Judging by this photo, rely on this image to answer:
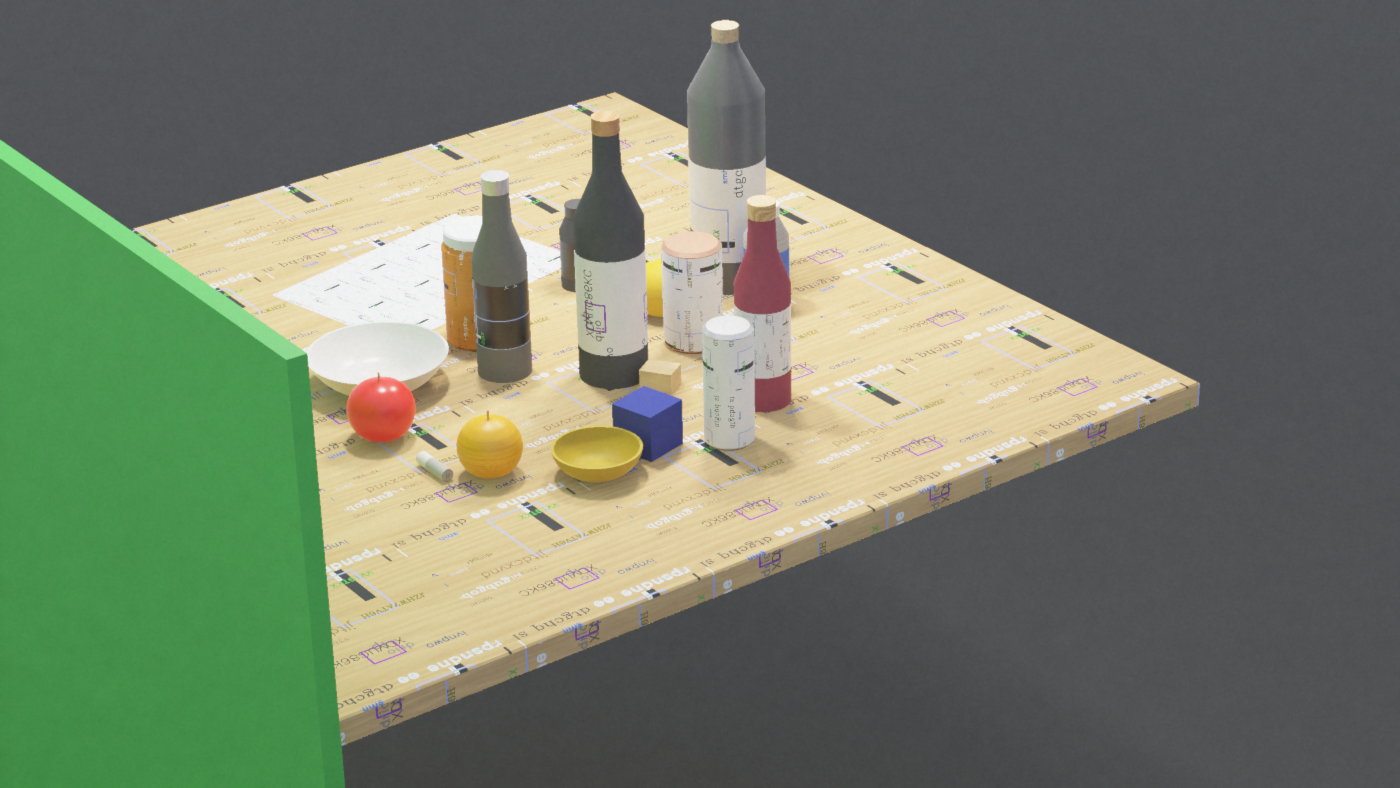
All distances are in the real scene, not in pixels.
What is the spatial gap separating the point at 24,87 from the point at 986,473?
12.211ft

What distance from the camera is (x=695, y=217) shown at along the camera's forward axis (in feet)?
11.345

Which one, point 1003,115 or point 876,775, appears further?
point 1003,115

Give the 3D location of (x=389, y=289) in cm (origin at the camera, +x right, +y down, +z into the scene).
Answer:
(-35.9, -12.1, 351.0)

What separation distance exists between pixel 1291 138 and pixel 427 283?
9.439 feet

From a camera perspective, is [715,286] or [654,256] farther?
[654,256]

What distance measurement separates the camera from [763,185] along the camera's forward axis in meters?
3.448

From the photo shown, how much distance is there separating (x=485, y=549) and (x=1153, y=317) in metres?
2.508

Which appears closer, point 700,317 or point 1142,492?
point 700,317

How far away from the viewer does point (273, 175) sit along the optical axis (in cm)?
589.1

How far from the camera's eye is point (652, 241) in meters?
3.617

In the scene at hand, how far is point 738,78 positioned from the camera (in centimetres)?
337.8

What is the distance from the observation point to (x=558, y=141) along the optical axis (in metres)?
3.901

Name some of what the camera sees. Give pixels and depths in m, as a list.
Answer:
- battery (434, 466): 3.099 m
- bowl (377, 352): 3.336 m

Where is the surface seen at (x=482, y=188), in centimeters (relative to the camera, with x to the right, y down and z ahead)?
(-23.0, -21.8, 321.1)

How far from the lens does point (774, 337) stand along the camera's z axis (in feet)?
10.436

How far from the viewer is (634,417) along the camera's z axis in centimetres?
311.5

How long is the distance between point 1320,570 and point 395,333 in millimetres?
1725
